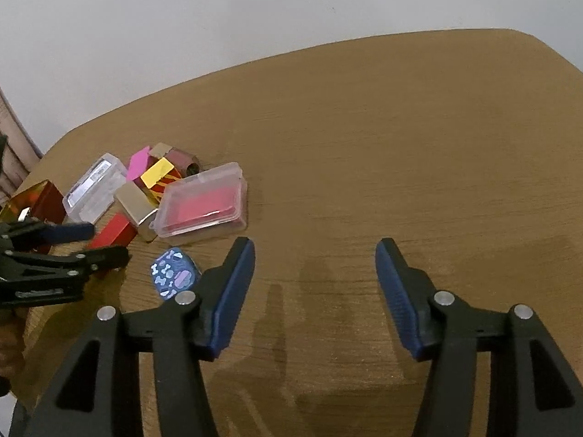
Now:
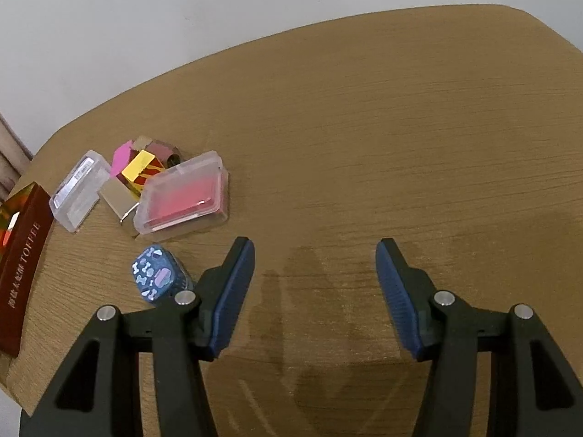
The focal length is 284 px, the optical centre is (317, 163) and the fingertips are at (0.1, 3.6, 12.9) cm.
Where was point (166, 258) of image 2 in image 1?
[186, 260]
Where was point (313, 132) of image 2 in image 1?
[329, 148]
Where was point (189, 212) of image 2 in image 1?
[208, 219]
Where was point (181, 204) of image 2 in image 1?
[201, 211]
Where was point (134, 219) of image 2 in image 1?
[152, 222]
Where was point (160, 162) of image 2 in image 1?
[179, 171]
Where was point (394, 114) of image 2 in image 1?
[406, 134]
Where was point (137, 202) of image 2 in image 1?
[156, 207]
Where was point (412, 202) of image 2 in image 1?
[419, 217]
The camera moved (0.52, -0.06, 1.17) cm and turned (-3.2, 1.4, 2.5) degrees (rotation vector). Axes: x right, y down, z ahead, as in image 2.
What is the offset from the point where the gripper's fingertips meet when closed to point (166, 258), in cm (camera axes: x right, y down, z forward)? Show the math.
Same point in image 1: (186, 260)
Lens distortion: too large to triangulate
Depth by eye ≈ 13.8 cm
Right of the camera ≈ -8.6 cm
Down from the camera ≈ 5.4 cm
Offset = (right, down, depth) − fingertips = (-8.6, 5.4, 13.8) − (0.1, 3.6, 12.9) = (-8.7, 1.8, 0.9) cm
Between the fingers? no
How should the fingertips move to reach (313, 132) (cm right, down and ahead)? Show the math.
Same point in image 1: (329, 148)
Lens distortion: small
Corrected for the turn = (329, 148) rotated by (3.2, -1.4, -2.5) degrees = (321, 132)
Parallax in x = 321 − 313 = 8 px, too small to triangulate
Depth by eye ≈ 20.6 cm
Right of the camera = (x − centre x) × depth / focal length = (313 − 317) × 20.6 / 284 = -0.3 cm
Down from the camera = (y − centre y) × depth / focal length = (132 − 163) × 20.6 / 284 = -2.2 cm
Offset = (right, down, depth) − fingertips = (-0.3, -2.2, 20.6) − (0.1, 3.6, 12.9) = (-0.4, -5.8, 7.7) cm
Between the fingers? no
